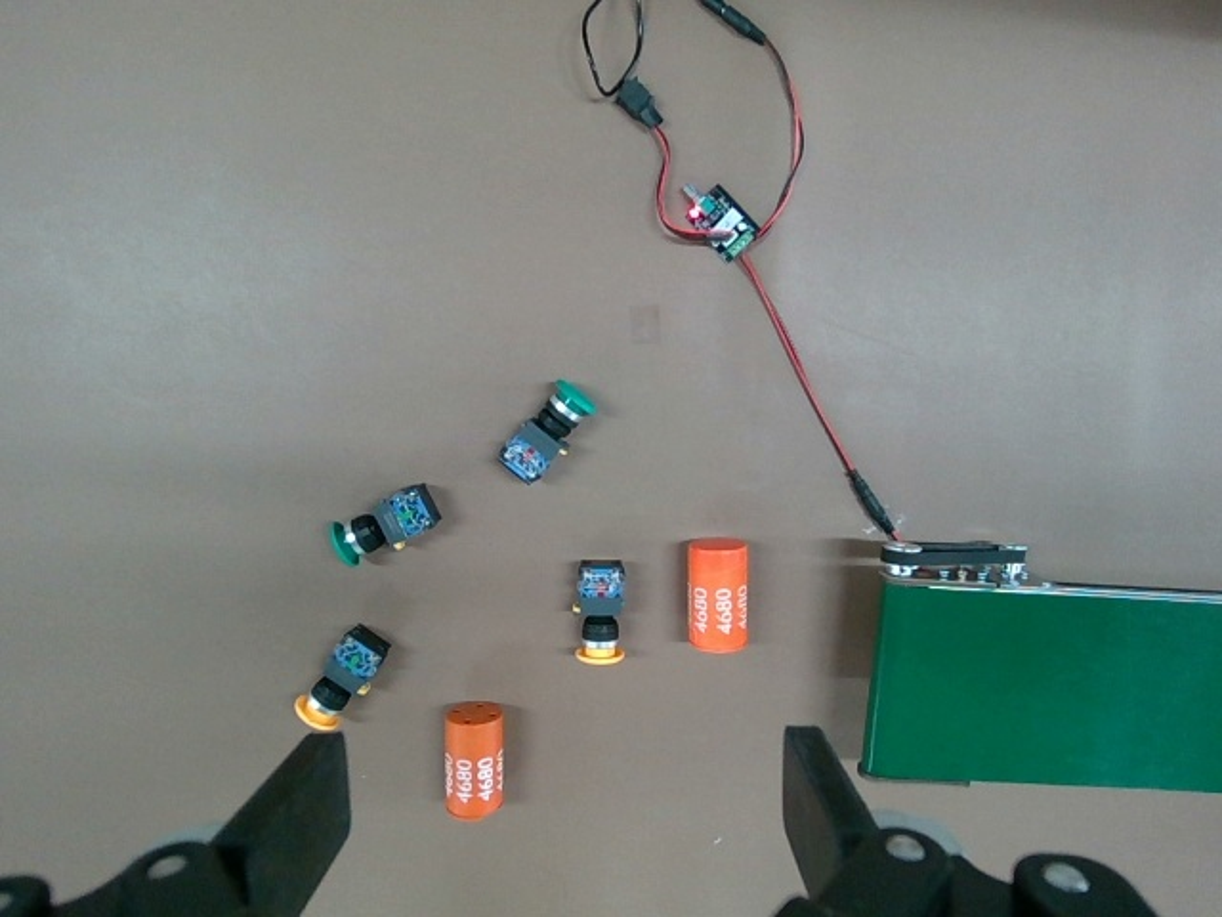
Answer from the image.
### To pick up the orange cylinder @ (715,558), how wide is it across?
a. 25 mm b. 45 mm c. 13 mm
b

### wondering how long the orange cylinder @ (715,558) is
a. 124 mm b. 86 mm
b

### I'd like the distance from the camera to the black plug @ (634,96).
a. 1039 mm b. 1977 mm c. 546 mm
c

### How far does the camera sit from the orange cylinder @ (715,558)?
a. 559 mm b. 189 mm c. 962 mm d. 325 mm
a

